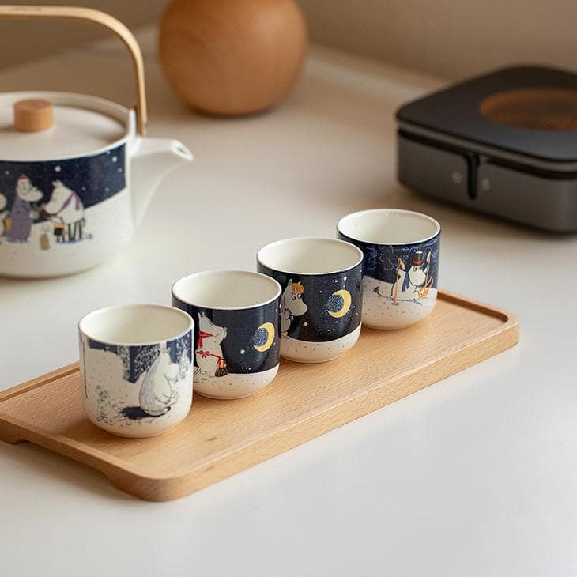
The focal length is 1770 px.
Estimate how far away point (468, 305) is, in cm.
125.3
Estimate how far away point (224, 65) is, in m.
1.661
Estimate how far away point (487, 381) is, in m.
1.178
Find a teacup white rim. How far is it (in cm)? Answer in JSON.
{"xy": [137, 306], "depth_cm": 110.1}
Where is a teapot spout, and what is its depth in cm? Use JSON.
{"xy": [152, 169], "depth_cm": 135.1}
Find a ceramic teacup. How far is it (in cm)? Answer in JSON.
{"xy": [137, 367], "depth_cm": 104.1}
